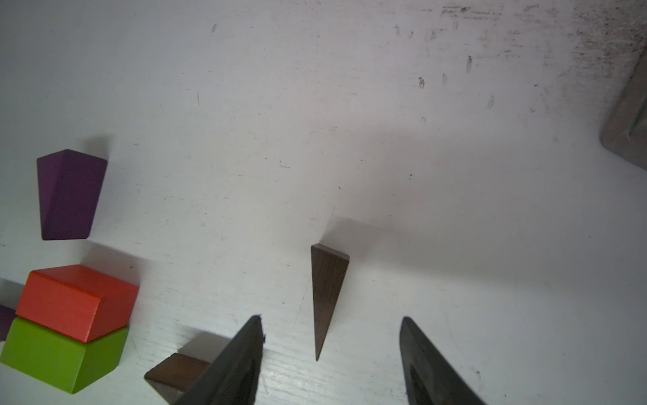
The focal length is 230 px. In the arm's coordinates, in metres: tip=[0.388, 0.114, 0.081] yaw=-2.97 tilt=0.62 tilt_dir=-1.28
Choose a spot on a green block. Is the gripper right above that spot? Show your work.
Green block: pixel (68, 363)
Going straight down, the gripper lands at: (332, 299)
Offset right in the image ≈ -0.176 m
Offset up in the image ≈ -0.044 m
Image right, in the arm's axes = (cos(yaw), sin(yaw)) = (cos(-2.97), sin(-2.97)) = (-0.985, -0.171)
Image up, in the arm's axes = (-sin(yaw), cos(yaw)) = (0.171, -0.985)
Move = offset right * image right + offset up * image up = -0.176 * (-0.985, -0.171) + (-0.044) * (0.171, -0.985) = (0.166, 0.073) m
Target = tip + move = (0.388, 0.114) + (0.166, 0.073) = (0.554, 0.187) m
Length of the move = sqrt(0.166^2 + 0.073^2) = 0.181 m
Lined up (within 0.02 m)? 0.181 >= 0.02, so no
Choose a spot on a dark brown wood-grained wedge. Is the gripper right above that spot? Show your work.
Dark brown wood-grained wedge: pixel (331, 260)
Going straight down, the gripper lands at: (332, 299)
Offset right in the image ≈ -0.001 m
Offset up in the image ≈ 0.023 m
Image right, in the arm's axes = (cos(yaw), sin(yaw)) = (cos(-2.97), sin(-2.97)) = (-0.985, -0.171)
Image up, in the arm's axes = (-sin(yaw), cos(yaw)) = (0.171, -0.985)
Move = offset right * image right + offset up * image up = -0.001 * (-0.985, -0.171) + 0.023 * (0.171, -0.985) = (0.005, -0.022) m
Target = tip + move = (0.388, 0.114) + (0.005, -0.022) = (0.393, 0.092) m
Length of the move = sqrt(0.005^2 + (-0.022)^2) = 0.023 m
Lined up (within 0.02 m)? 0.023 >= 0.02, so no
